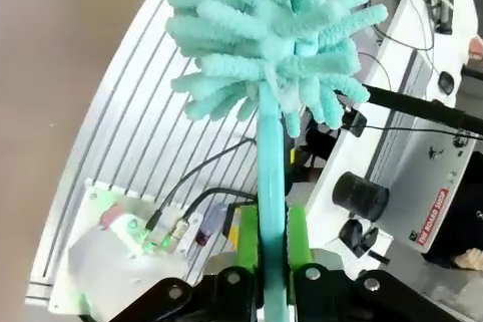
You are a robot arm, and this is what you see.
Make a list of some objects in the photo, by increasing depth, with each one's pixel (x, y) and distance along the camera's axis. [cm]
black cylindrical speaker: [362, 197]; 75.4 cm
silver laptop: [428, 173]; 88.5 cm

